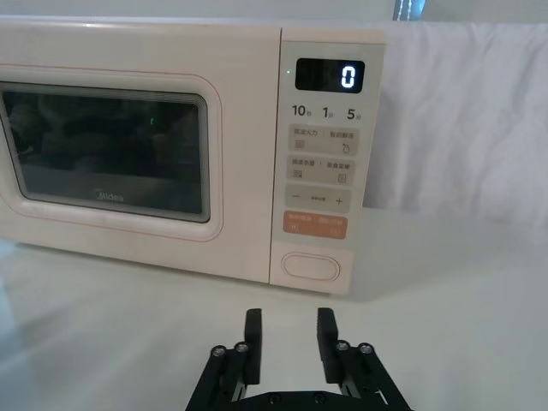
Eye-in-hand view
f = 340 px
The estimated depth of the surface at column 413, row 160 from the camera is 62.8 cm.
Between the surface at column 356, row 215 and the surface at column 377, row 163, the nearer to the camera turns out to be the surface at column 356, row 215.
The segment joining the surface at column 467, row 151 and the surface at column 332, row 124 has a length of 44.3 cm.
Along the camera's viewing axis, the surface at column 306, row 170 is 29.7 cm out.
In this image, the surface at column 467, row 151 is behind the surface at column 332, row 124 by roughly 32.4 cm.
The surface at column 306, row 170 and the surface at column 356, row 215 are 6.1 cm apart.
Taking depth into account, the surface at column 449, row 288 and the surface at column 377, row 163 are 32.0 cm apart.
